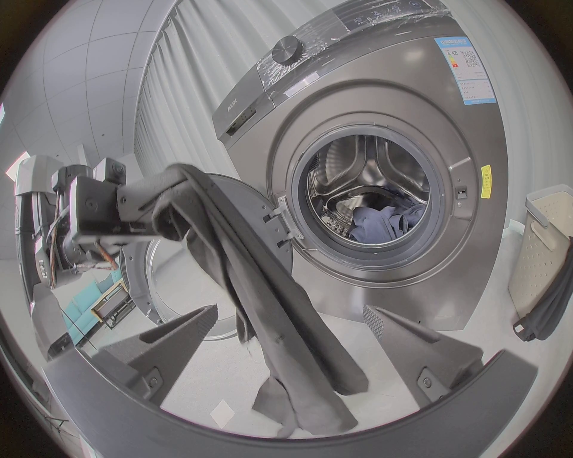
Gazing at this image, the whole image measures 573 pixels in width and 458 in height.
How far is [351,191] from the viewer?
581 millimetres

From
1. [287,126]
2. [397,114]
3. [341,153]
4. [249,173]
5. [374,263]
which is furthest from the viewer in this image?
[341,153]

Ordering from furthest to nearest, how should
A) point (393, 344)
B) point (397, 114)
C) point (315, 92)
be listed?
point (315, 92) → point (397, 114) → point (393, 344)

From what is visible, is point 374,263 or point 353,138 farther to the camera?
point 353,138

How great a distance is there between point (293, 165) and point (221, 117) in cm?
25.2

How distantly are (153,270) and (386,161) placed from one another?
731 millimetres

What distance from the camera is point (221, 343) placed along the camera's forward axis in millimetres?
671

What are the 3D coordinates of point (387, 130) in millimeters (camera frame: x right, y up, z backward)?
(160, 157, -197)

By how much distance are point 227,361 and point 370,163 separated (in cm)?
101.8

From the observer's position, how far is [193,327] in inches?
2.67

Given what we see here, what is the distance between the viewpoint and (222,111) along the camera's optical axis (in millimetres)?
339

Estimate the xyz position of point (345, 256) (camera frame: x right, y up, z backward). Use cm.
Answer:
(15.3, -7.5, -39.7)

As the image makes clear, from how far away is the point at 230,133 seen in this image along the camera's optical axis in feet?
1.204

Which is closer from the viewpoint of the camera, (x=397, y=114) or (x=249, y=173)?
(x=397, y=114)

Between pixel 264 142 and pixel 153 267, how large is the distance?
1.277 ft

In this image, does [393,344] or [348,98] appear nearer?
[393,344]

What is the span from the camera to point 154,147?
6.145ft

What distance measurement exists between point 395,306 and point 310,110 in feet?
1.761

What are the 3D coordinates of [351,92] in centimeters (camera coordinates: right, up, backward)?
(10.5, 22.5, -19.4)

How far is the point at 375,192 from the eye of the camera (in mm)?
523

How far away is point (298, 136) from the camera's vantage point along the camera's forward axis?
29.5 centimetres

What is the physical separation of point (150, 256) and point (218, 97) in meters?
1.172

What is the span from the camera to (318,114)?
0.247 m
